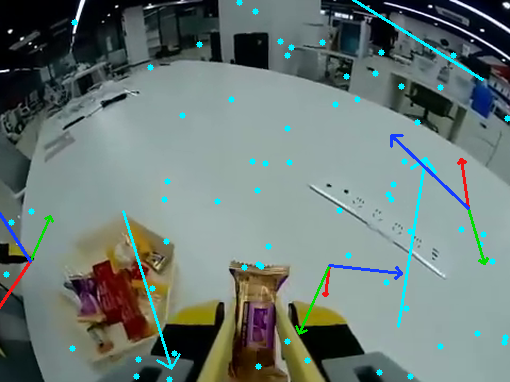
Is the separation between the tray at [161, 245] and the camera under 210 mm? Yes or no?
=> no
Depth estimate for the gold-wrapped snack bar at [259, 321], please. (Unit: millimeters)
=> 108
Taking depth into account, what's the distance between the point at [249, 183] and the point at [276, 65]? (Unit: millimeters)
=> 2606
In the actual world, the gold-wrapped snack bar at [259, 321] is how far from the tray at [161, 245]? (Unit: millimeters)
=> 219
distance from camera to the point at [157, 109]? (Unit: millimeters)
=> 719
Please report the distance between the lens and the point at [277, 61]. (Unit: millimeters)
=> 2440
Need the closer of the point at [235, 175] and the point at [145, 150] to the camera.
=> point at [235, 175]
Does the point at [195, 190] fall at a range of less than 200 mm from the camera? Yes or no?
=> no
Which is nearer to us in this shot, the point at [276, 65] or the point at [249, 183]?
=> point at [249, 183]
